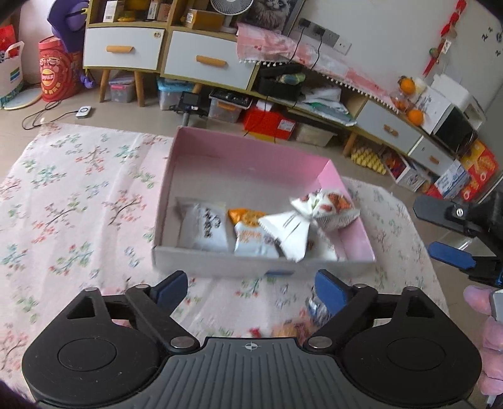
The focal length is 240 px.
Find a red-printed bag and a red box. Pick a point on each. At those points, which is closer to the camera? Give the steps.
Red-printed bag: pixel (329, 206), depth ≈ 27.9 cm
Red box: pixel (270, 121), depth ≈ 101.7 cm
Comparison: 27.9 < 101.7
Closer to the camera: red-printed bag
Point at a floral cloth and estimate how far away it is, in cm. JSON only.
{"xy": [72, 201], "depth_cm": 22.2}
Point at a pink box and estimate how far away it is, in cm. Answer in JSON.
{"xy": [251, 154], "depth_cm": 34.8}
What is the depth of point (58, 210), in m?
0.208
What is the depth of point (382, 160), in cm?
143.0
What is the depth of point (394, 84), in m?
1.059
